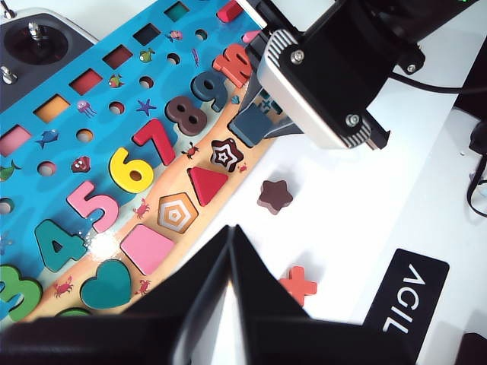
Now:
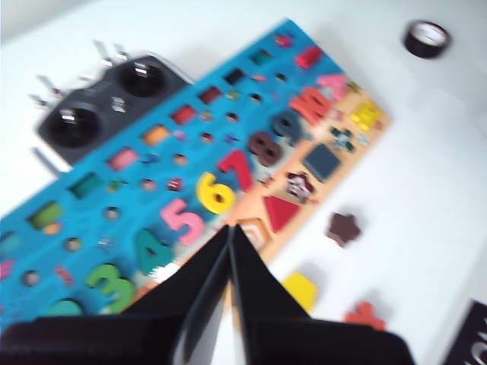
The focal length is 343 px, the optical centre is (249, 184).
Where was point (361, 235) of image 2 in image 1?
[291, 200]
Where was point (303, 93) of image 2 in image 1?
[226, 51]
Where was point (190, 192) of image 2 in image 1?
[101, 172]
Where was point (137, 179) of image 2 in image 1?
[33, 163]
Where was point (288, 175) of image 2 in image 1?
[213, 143]
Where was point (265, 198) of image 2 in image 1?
[189, 171]
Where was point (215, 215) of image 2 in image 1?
[133, 195]
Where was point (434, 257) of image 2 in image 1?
[363, 215]
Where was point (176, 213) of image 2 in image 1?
[85, 197]
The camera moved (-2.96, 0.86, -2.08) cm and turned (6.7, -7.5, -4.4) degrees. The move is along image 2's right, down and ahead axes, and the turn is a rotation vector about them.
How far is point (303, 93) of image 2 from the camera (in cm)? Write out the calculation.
Match in image 1: (226, 51)
Lens distortion: small
Without the rotation = (226, 51) rotated by (-6.7, 7.5, 4.4) degrees = (279, 96)
Parallax in x = 279 - 303 = -24 px
Pixels from centre = 279 - 249 = 30 px
Depth = (focal length * move right - pixels from centre * move ahead) / parallax = (343 * (-2.96) - 30 * (-2.08)) / (-24) = (-1015.28 - (-62.4)) / (-24) = -952.88 / (-24) = 39.7 cm
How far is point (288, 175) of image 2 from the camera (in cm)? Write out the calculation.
Match in image 1: (213, 143)
Lens distortion: small
Without the rotation = (213, 143) rotated by (-6.7, 7.5, 4.4) degrees = (260, 183)
Parallax in x = 260 - 288 = -28 px
Pixels from centre = 260 - 249 = 11 px
Depth = (focal length * move right - pixels from centre * move ahead) / parallax = (343 * (-2.96) - 11 * (-2.08)) / (-28) = (-1015.28 - (-22.88)) / (-28) = -992.4 / (-28) = 35.4 cm
